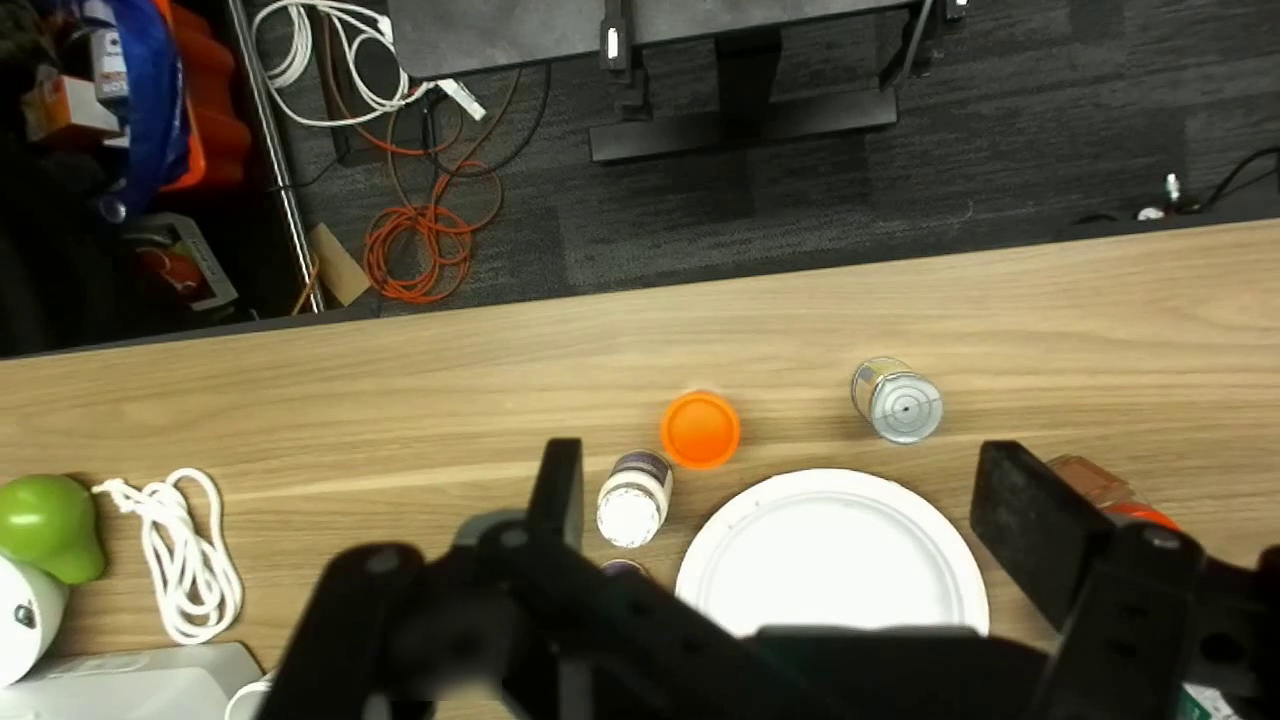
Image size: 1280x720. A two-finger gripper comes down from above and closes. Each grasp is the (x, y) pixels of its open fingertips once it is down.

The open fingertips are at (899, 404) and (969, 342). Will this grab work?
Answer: No

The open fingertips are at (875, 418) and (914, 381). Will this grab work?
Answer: No

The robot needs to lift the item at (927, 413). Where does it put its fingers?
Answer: [[860, 435], [930, 364]]

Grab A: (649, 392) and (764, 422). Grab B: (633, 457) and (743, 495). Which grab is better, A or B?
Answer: A

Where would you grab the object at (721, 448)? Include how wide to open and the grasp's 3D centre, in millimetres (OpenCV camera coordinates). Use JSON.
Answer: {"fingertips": [[653, 387], [746, 461]], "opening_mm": 83, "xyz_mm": [39, 42, 510]}

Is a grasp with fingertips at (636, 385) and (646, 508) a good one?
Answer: No

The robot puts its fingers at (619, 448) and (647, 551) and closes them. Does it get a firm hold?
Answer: Yes

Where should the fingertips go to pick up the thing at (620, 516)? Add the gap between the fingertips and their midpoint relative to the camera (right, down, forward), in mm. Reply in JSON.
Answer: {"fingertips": [[591, 479], [680, 517]], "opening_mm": 64, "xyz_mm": [-6, 88, 483]}

